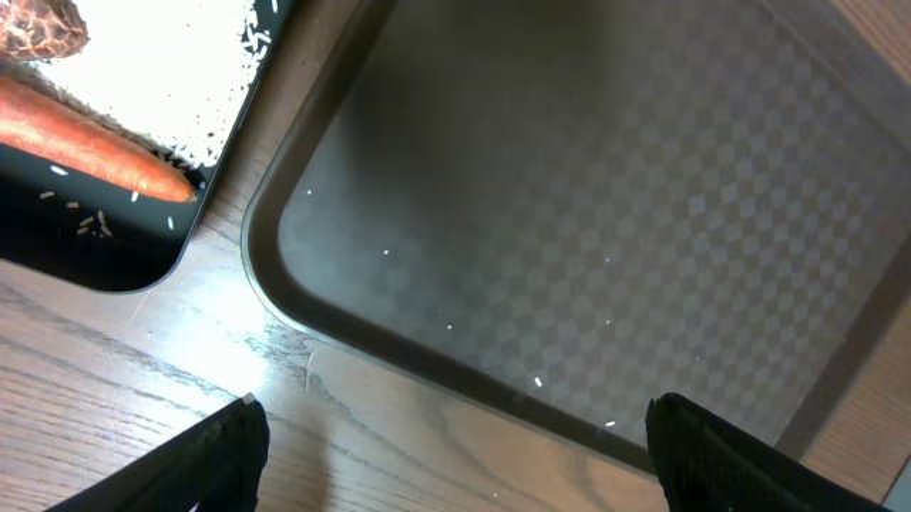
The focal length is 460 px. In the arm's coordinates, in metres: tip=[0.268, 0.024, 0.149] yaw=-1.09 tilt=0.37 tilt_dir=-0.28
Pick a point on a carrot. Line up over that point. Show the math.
Carrot: pixel (46, 130)
Going straight down, the gripper lands at: (379, 265)
Gap right in the picture ≈ -0.131 m
Gap up in the picture ≈ 0.065 m
Picture right, in the arm's axes = (cos(yaw), sin(yaw)) = (cos(-1.09), sin(-1.09)) = (0.462, -0.887)
Picture up, in the arm's axes = (-sin(yaw), cos(yaw)) = (0.887, 0.462)
Move = gap right * picture right + gap up * picture up = -0.131 * (0.462, -0.887) + 0.065 * (0.887, 0.462) = (-0.003, 0.146) m
Goal = tip + move = (0.268, 0.024) + (-0.003, 0.146) = (0.265, 0.170) m
Length of the move = sqrt((-0.003)^2 + 0.146^2) = 0.146 m
Lined up already (within 0.02 m)? 0.146 >= 0.02, so no
